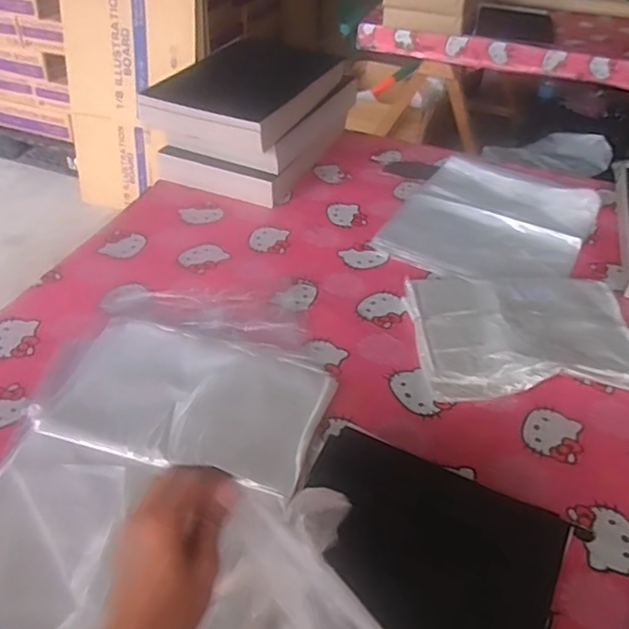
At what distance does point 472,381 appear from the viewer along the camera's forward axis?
839 mm

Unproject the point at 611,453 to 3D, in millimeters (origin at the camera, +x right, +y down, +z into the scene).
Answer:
(376, 175, 772)

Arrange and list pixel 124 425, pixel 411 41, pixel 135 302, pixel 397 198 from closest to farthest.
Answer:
1. pixel 124 425
2. pixel 135 302
3. pixel 397 198
4. pixel 411 41

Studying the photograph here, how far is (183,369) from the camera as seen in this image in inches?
32.44

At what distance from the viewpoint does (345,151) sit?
1.386m

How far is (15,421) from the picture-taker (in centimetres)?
76.8

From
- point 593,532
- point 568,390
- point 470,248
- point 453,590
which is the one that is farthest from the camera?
point 470,248

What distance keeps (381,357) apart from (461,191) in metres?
0.519

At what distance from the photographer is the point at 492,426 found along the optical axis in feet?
2.615

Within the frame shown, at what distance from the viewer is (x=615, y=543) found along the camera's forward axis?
67.6 centimetres

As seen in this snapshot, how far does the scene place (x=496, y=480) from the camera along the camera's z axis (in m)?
0.735

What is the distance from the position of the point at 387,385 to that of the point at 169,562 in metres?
0.506

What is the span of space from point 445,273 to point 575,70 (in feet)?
4.681

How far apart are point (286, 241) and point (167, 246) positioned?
214 millimetres

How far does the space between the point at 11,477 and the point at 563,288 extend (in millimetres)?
819

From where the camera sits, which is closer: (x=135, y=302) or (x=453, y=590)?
(x=453, y=590)

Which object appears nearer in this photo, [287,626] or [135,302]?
[287,626]

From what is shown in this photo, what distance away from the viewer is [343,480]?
2.186ft

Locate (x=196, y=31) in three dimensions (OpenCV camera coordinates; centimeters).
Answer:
(-50.2, -120.7, 258.7)

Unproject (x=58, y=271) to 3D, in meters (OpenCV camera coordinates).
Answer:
(-0.426, -0.071, 1.009)

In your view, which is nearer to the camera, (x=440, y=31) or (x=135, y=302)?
(x=135, y=302)

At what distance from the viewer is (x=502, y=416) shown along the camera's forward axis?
810 millimetres

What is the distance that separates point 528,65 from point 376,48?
1.831 feet
